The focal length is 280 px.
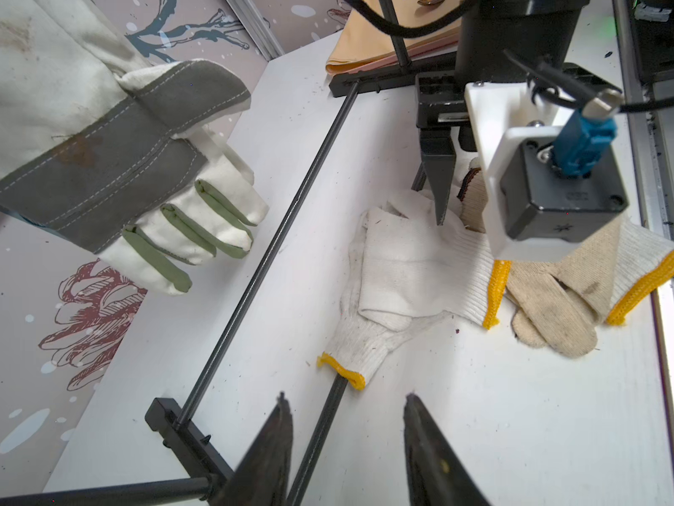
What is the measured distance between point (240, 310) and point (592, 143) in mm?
395

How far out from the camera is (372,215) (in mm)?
311

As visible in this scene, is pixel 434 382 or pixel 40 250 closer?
pixel 434 382

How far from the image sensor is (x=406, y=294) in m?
0.28

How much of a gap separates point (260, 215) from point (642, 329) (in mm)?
332

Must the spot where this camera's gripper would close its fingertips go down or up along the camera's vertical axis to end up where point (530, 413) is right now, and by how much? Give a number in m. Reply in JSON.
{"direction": "down", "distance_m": 0.065}

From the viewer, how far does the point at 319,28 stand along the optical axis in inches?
29.33

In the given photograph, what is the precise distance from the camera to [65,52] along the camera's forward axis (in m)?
0.19

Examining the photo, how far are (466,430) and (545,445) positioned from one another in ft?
0.17

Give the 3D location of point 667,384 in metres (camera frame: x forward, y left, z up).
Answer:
(0.185, -0.221, -0.082)

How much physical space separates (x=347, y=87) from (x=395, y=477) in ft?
1.76

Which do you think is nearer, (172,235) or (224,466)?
(172,235)

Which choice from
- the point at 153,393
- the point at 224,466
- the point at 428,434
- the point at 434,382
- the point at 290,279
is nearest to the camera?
the point at 428,434

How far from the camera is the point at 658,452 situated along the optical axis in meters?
0.18

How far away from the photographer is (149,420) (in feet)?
1.24

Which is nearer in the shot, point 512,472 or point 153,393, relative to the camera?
point 512,472

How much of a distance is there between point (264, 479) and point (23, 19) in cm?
27.4

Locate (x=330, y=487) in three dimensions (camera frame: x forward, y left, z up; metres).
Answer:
(0.259, 0.005, -0.196)

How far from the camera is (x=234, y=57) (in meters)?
0.77

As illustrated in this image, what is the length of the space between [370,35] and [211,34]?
0.44 metres

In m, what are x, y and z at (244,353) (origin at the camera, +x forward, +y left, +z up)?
(0.378, 0.121, -0.123)

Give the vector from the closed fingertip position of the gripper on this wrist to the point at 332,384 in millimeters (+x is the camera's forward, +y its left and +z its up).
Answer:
(203, 7, -79)

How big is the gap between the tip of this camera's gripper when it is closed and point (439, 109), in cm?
15.8

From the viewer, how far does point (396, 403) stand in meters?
0.26

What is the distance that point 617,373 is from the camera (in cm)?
19.9

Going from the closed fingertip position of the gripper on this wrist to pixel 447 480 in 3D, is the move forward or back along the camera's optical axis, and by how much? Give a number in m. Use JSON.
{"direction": "back", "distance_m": 0.033}

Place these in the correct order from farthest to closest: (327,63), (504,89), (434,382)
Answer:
1. (327,63)
2. (434,382)
3. (504,89)
